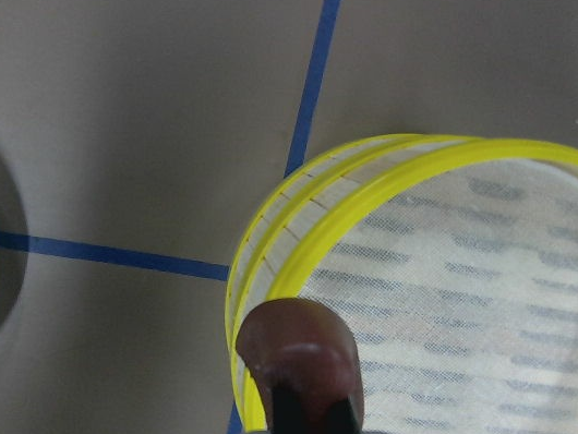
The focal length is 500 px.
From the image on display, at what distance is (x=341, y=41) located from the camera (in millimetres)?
307

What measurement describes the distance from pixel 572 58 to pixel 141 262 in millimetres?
307

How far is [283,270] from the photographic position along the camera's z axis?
20.3cm

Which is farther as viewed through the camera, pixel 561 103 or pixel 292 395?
pixel 561 103

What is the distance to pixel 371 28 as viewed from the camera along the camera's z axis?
30.9 cm

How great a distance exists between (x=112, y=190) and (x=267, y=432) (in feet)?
0.675

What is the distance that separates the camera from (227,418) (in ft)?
1.101

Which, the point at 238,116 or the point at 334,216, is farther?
the point at 238,116

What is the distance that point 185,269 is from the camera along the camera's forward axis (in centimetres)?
31.2

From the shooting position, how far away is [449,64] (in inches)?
12.68

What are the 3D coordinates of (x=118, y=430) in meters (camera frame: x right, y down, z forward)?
(-0.111, 0.139, 0.322)

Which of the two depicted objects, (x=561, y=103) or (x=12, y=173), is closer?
(x=12, y=173)

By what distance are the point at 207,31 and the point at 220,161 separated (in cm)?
7.5

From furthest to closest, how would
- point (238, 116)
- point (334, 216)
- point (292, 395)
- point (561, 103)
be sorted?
point (561, 103) > point (238, 116) > point (334, 216) > point (292, 395)

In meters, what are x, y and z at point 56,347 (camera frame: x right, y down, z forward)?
(-0.144, 0.080, 0.304)

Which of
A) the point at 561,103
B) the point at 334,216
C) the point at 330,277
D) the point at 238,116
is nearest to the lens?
the point at 334,216

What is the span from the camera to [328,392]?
0.143m

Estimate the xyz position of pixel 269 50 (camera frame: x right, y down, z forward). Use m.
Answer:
(-0.011, -0.098, 0.299)

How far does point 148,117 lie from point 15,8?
89mm

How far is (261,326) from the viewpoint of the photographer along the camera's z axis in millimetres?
155

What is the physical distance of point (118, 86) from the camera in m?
0.286

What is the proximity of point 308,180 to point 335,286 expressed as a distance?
6.5 centimetres

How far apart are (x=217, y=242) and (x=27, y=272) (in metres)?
0.113
